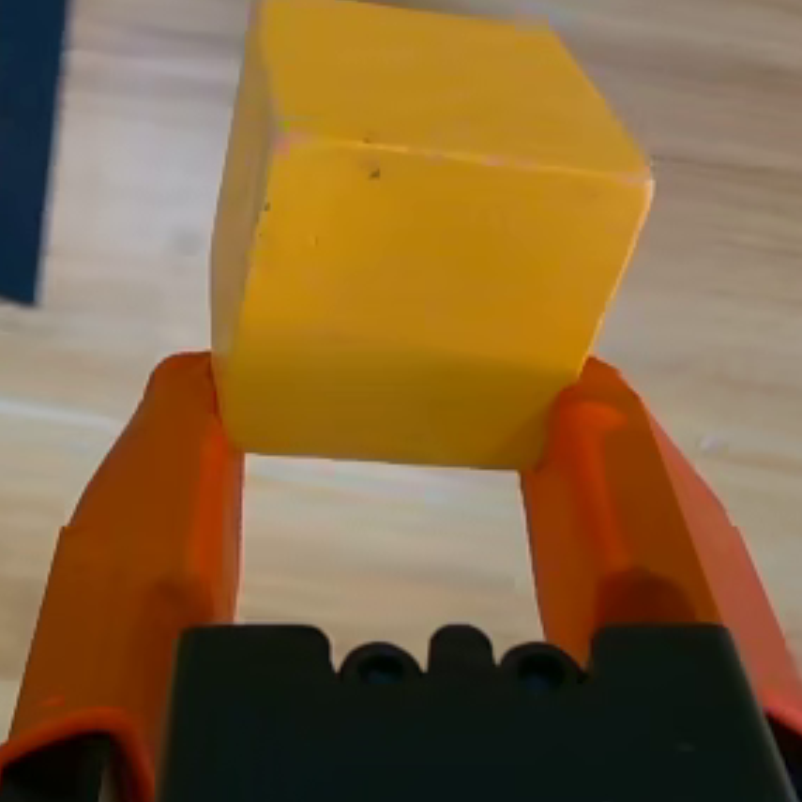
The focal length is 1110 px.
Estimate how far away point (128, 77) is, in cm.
26.2
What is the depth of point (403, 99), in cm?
11.1
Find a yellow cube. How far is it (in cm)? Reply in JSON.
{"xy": [437, 195], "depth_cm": 10.5}
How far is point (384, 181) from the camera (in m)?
0.104
